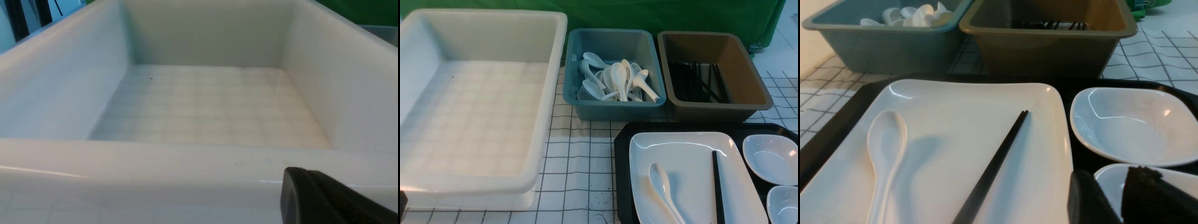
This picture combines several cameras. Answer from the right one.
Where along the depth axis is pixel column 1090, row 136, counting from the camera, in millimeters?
~311 millimeters
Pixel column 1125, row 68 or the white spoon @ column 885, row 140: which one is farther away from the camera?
pixel column 1125, row 68
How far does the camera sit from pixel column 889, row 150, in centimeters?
~32.0 centimeters
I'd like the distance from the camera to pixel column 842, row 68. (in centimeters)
~48.6 centimeters
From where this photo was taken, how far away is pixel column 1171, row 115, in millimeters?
~321 millimeters
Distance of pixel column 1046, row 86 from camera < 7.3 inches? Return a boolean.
false
